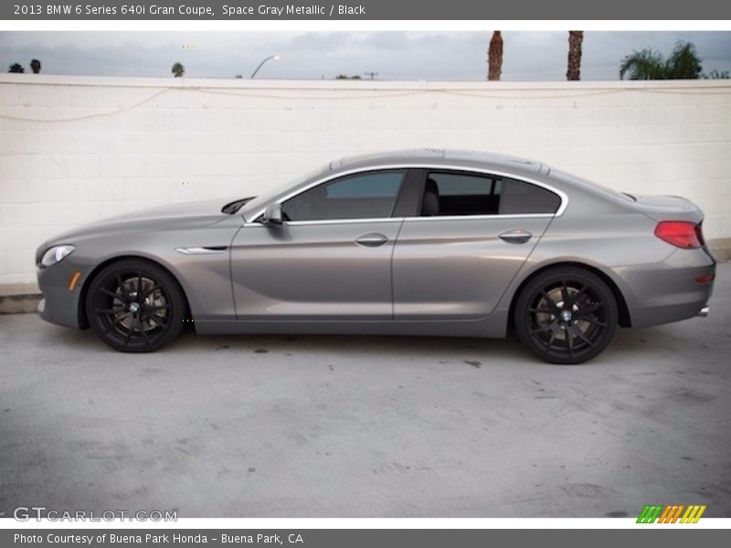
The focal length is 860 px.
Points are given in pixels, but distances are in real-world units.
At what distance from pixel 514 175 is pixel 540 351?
1.29 metres

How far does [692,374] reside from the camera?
19.9 feet

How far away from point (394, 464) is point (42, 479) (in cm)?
182

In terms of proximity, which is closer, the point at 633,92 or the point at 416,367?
the point at 416,367

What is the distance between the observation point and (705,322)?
24.2 feet

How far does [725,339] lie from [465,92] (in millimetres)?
4047

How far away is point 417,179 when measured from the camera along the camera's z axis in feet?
20.6

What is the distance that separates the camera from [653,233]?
608 cm

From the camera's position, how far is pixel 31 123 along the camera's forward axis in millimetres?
8203

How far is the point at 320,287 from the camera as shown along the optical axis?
621 centimetres

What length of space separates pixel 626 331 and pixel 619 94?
12.7 ft

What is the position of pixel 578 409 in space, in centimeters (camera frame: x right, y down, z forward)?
(134, 85, 537)

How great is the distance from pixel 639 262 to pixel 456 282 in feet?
4.22

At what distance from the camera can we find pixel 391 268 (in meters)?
6.13

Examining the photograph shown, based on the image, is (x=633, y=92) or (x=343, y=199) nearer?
(x=343, y=199)

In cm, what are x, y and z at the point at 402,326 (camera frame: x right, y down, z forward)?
(27, 38, 624)

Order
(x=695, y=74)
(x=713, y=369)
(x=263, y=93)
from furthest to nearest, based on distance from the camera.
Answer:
(x=695, y=74) > (x=263, y=93) > (x=713, y=369)

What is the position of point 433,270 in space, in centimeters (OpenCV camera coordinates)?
(49, -2, 612)

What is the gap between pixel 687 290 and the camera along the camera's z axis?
6.11 meters

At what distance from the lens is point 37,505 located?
412 centimetres

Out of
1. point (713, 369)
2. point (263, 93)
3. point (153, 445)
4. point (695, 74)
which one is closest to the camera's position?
point (153, 445)

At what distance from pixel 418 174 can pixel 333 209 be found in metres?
0.68

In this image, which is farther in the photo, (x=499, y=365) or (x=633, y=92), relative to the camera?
(x=633, y=92)
